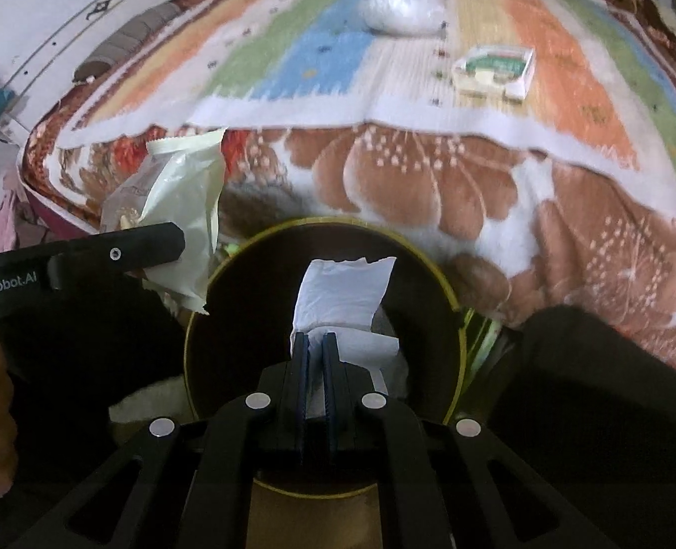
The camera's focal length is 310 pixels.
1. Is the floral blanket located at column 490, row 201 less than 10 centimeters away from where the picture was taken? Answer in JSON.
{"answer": false}
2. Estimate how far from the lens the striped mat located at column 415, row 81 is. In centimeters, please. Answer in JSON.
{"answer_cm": 25.1}
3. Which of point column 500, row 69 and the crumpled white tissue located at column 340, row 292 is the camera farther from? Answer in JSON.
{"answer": "point column 500, row 69"}
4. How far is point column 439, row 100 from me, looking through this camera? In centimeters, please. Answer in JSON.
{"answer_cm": 23.4}
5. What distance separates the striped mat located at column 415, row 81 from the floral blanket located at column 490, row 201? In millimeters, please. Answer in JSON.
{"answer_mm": 140}
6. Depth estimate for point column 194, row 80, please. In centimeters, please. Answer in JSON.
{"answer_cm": 35.2}
